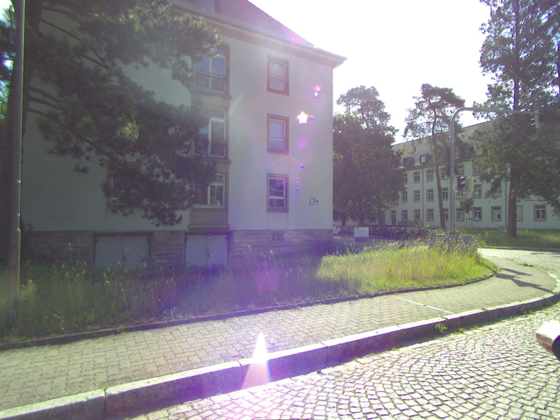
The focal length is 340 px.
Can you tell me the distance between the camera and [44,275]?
748cm

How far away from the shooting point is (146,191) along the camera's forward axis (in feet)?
34.0

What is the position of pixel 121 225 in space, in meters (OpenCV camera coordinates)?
(-7.58, 0.74, 16.78)

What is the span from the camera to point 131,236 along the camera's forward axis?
17330 mm

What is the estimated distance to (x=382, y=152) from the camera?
1341 inches

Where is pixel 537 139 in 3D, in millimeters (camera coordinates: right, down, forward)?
(20037, -5247, 26252)

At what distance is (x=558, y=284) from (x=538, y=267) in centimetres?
384

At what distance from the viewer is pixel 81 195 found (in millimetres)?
15994

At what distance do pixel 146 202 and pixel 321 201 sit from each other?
12.7m

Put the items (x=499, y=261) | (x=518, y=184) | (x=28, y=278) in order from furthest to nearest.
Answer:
(x=518, y=184), (x=499, y=261), (x=28, y=278)

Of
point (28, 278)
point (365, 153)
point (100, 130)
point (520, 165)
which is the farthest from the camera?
point (365, 153)

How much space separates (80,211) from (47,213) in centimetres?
125

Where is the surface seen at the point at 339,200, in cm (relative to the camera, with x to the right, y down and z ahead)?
(607, -100, 3501)

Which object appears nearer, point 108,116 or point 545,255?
point 108,116

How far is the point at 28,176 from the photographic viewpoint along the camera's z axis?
1507cm

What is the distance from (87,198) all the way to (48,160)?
2.16m

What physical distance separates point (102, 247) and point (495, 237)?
26.0 metres

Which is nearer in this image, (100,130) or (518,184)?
(100,130)

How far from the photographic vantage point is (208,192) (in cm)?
2289

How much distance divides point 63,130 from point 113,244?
1106 cm

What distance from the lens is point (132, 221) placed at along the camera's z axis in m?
17.0

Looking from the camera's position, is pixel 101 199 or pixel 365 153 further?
pixel 365 153

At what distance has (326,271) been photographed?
8125 mm
